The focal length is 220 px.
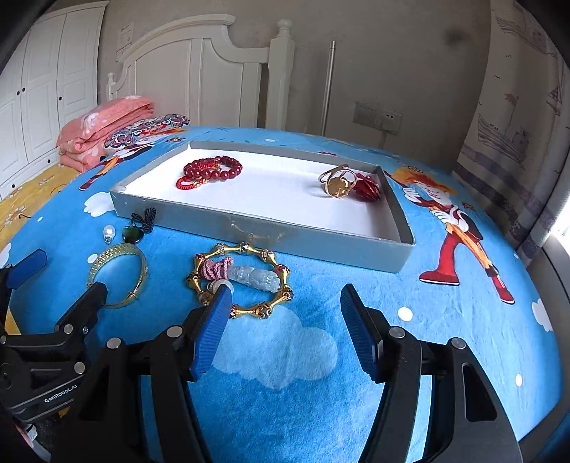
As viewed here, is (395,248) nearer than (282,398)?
No

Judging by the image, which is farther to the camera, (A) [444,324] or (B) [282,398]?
(A) [444,324]

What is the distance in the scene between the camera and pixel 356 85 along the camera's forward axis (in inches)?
25.13

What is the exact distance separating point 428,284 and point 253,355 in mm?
153

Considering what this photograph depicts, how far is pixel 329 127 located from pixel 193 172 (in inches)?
27.06

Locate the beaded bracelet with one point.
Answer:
[271, 259]

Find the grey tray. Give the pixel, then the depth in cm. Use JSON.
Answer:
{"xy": [321, 235], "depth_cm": 15.5}

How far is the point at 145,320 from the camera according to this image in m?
0.116

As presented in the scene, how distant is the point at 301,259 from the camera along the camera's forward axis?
174 mm

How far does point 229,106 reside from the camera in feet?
2.704

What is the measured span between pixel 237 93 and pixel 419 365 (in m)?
1.001

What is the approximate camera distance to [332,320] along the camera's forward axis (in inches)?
5.24

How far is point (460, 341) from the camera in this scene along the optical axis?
0.058 metres

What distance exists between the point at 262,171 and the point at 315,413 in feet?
0.893

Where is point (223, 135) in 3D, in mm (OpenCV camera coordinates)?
(-140, -222, 437)

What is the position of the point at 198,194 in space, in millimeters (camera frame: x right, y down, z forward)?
(-101, -47, 235)

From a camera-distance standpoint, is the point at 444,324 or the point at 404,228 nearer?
the point at 444,324

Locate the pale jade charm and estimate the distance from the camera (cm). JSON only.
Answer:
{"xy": [255, 278], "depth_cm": 13.5}

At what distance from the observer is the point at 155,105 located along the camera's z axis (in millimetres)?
954

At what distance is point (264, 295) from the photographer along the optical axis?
0.144 meters
